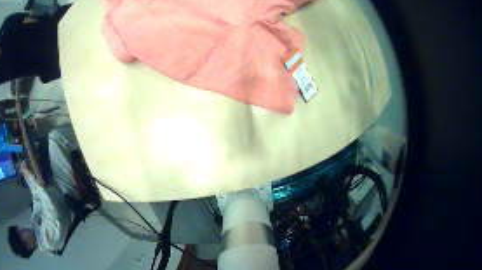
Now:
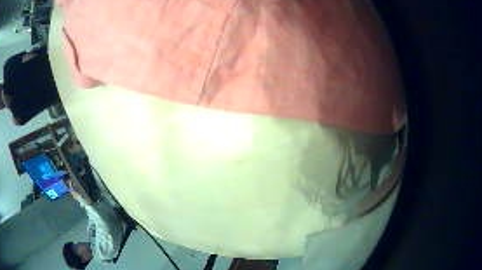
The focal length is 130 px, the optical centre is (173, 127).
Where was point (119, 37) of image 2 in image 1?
[160, 49]
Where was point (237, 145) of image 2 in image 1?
[194, 101]
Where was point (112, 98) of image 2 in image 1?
[135, 74]
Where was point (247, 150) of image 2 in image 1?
[198, 103]
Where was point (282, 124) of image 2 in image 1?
[210, 94]
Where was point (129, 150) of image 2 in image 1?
[133, 106]
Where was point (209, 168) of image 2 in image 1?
[181, 112]
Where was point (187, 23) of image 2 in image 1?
[187, 56]
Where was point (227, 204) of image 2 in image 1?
[186, 134]
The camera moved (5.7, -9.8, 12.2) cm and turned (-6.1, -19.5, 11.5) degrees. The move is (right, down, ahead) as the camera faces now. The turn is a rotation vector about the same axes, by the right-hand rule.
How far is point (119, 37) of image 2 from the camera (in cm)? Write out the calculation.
In image 1: (160, 49)
Lens distortion: too large to triangulate
Depth by eye: about 8.2 cm
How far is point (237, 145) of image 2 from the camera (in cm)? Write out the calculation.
In image 1: (194, 101)
Lens distortion: small
With the camera's turn undone = (194, 101) rotated by (6.1, 19.5, -11.5) degrees = (237, 73)
Shift in y = 73 - 145 = -72 px
Pixels from centre = 73 - 127 = -54 px
Depth = (focal length * move down - pixels from centre * move ahead) / shift = (130 * (-9.8) - (-54) * 12.2) / (-72) = (-1274 - (-658.8)) / (-72) = -615.2 / (-72) = 8.5 cm
